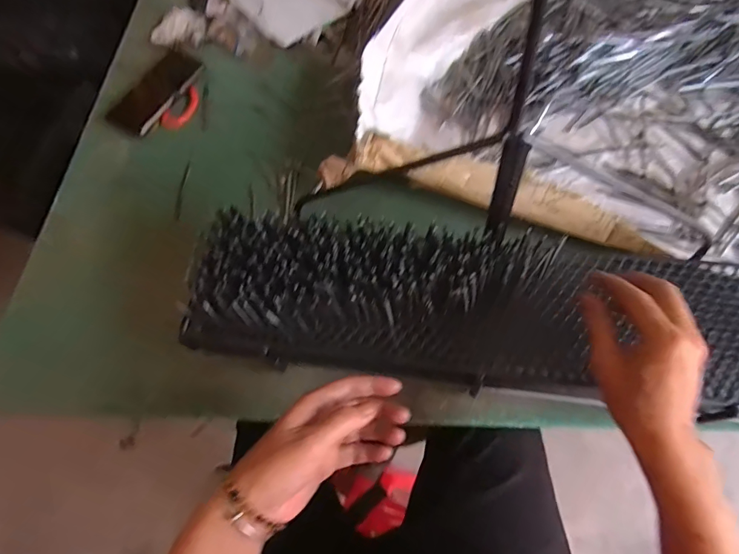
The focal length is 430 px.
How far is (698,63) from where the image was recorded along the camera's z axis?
1.967 feet

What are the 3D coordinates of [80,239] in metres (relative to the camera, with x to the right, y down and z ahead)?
(-0.420, -0.054, 0.660)

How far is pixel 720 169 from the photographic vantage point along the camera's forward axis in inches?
21.02

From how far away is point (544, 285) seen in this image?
16.80 inches

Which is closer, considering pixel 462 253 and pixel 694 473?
pixel 694 473

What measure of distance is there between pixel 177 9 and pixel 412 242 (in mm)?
700

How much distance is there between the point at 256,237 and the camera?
43.6 centimetres

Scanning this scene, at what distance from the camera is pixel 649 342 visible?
0.970 feet

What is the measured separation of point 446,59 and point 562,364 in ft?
1.665

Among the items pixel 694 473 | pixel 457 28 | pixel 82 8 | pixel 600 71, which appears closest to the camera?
pixel 694 473

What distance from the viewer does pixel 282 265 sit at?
417 mm

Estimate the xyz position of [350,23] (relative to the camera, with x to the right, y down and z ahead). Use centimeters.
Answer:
(-3.0, -42.9, 73.5)

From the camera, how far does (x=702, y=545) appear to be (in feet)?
0.866

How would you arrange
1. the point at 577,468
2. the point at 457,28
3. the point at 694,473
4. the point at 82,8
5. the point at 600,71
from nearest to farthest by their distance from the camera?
1. the point at 694,473
2. the point at 600,71
3. the point at 457,28
4. the point at 577,468
5. the point at 82,8

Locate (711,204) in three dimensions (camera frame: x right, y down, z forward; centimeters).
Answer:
(42.6, -9.0, 51.4)

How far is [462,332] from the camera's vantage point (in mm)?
416

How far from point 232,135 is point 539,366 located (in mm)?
563

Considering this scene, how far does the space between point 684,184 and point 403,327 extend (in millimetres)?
417

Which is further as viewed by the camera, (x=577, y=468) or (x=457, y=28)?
(x=577, y=468)

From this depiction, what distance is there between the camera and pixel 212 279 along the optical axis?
0.425 m

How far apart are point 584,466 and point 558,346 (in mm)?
757

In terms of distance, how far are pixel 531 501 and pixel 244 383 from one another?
1.109ft

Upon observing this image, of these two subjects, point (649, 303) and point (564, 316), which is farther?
point (564, 316)
